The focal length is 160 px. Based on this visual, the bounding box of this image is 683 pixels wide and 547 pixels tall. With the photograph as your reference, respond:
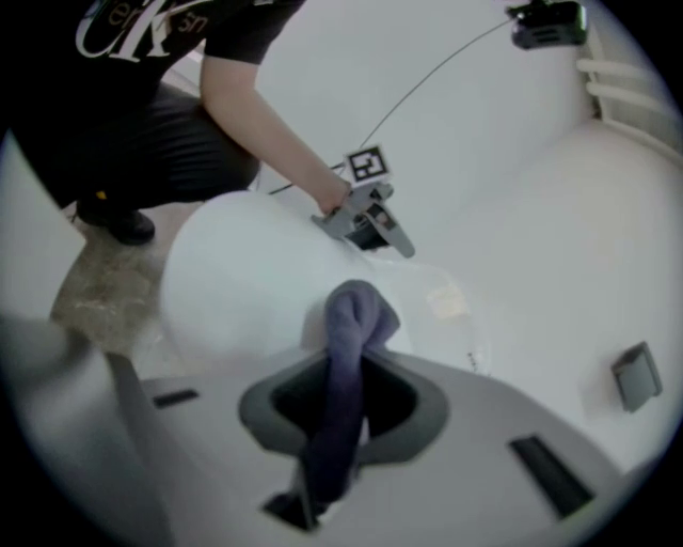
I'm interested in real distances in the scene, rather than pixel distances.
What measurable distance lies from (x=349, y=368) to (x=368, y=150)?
0.946 feet

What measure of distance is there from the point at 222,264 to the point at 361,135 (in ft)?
2.508

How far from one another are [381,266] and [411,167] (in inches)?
22.38

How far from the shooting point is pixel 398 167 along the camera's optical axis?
66.9cm

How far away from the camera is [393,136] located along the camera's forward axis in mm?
577

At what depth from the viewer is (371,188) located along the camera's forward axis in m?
0.231

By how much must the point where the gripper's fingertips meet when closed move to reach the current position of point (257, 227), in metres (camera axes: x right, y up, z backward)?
(-0.101, 0.108, -0.079)

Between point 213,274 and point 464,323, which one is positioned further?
point 464,323

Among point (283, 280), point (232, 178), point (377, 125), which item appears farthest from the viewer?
point (377, 125)

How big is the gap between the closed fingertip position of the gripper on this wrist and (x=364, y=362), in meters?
0.025

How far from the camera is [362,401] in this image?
86mm

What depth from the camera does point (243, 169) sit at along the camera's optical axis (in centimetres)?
27.0

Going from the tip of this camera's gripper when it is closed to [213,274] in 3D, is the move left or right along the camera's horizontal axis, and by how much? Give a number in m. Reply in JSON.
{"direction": "left", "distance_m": 0.110}

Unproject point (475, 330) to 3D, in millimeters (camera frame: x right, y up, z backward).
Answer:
(308, -139, -301)

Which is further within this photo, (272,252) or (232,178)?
(232,178)

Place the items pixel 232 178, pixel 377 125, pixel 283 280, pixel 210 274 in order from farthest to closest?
pixel 377 125 > pixel 232 178 > pixel 283 280 > pixel 210 274

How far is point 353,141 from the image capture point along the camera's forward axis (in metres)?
0.602

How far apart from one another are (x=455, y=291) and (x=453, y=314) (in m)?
0.070

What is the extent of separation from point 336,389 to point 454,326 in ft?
1.262

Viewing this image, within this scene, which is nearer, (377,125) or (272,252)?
(272,252)

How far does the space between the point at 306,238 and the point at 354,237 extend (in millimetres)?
109

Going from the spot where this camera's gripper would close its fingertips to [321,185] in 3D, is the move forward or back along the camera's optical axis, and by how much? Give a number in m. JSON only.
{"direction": "forward", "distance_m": 0.153}

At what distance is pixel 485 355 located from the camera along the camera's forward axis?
10.03 inches

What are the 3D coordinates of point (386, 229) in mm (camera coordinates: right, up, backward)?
(70, 67, -251)

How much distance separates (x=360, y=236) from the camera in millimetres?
313

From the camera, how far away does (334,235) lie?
11.42 inches

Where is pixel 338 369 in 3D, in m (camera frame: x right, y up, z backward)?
(-0.003, -0.060, -0.090)
